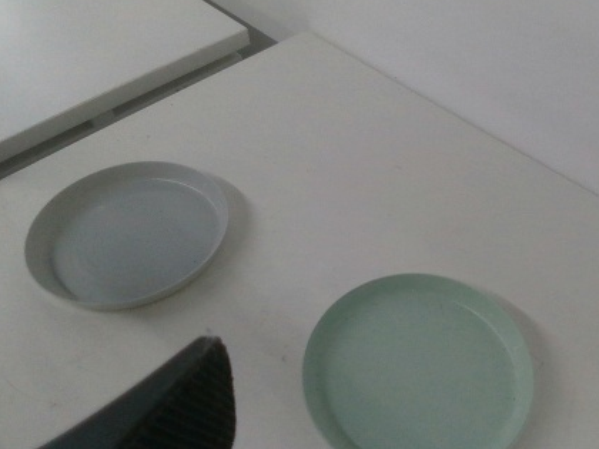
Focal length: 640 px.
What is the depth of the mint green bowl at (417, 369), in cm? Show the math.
True span: about 18.7 cm
Edge pixels: (303, 372), (532, 372)
Span in the image = 532 - 303 = 229 px
Depth = focal length * true span / span in the image = 640 * 18.7 / 229 = 52.3 cm
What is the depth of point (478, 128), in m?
0.760
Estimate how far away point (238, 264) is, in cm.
61.1
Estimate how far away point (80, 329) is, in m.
0.557
